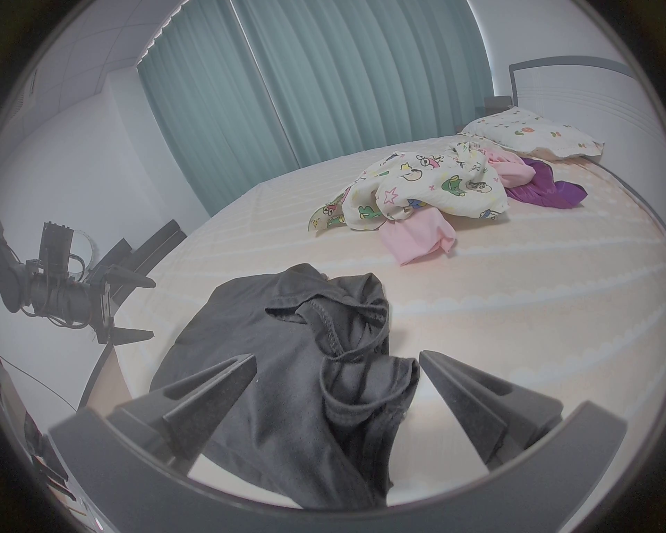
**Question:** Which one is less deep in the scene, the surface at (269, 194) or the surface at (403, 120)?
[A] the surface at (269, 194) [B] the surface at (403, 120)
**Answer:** A

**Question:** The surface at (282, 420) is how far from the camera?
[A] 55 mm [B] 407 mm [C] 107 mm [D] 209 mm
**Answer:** C

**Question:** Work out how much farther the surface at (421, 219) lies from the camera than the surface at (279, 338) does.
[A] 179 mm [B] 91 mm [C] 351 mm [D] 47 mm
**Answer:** D

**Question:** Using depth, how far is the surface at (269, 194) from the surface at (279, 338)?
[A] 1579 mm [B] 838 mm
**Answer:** B

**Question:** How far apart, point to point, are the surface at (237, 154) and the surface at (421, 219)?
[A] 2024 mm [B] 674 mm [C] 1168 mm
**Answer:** A

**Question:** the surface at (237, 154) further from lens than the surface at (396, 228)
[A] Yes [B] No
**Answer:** A

